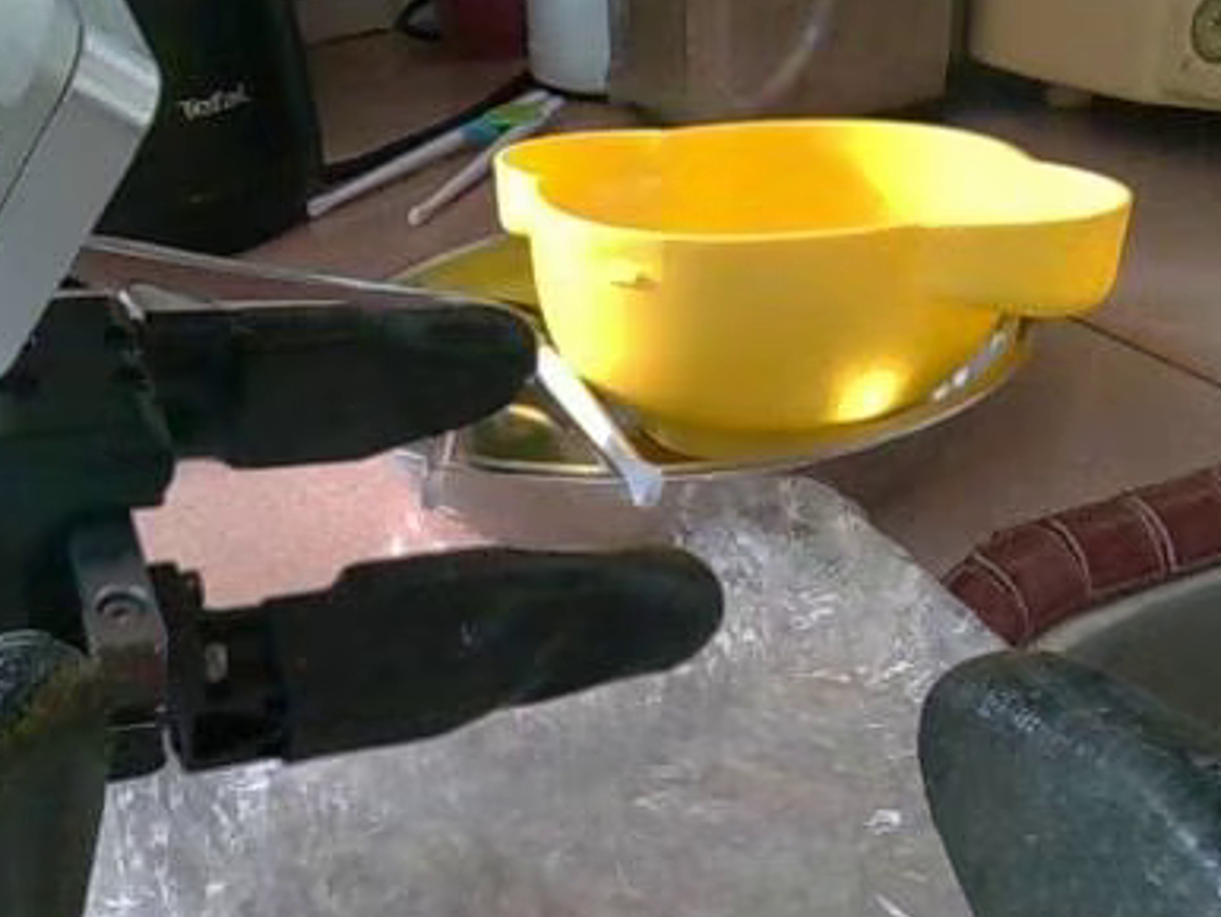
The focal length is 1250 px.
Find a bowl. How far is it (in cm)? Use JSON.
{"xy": [763, 279], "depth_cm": 22.8}
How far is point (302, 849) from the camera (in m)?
0.178
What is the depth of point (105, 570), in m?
0.150
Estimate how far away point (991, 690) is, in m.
0.087
